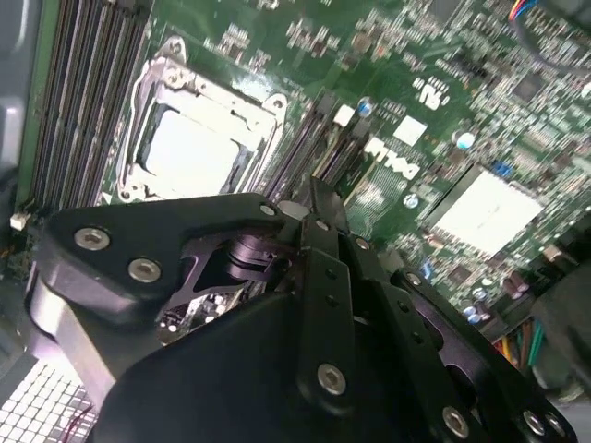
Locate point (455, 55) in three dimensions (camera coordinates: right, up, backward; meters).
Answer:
(0.076, 0.077, -0.171)

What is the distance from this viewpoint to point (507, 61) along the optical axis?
171mm

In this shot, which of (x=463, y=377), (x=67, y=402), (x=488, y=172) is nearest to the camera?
(x=463, y=377)

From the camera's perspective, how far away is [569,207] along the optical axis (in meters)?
0.209

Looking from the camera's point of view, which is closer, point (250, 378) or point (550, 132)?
point (250, 378)

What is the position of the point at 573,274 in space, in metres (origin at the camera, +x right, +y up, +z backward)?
(0.155, -0.031, -0.200)

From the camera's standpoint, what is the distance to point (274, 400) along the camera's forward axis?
6.3 cm

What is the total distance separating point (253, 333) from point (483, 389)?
0.213 ft

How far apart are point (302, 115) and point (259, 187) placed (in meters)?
0.048

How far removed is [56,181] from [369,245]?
7.54 inches

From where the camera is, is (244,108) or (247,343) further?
(244,108)

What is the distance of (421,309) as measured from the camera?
4.52 inches

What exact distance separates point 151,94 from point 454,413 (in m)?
0.185

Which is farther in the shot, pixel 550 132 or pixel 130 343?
pixel 550 132

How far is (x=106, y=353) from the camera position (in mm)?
64

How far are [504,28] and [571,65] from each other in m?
0.038

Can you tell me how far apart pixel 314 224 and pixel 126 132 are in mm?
134

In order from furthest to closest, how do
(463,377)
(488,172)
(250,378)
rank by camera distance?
(488,172), (463,377), (250,378)

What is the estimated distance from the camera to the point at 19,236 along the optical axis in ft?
0.808

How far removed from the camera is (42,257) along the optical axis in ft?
0.225

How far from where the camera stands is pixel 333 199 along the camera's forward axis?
16.0 cm

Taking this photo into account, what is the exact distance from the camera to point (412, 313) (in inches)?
3.84

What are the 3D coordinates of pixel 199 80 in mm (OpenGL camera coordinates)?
(-47, 68, -179)
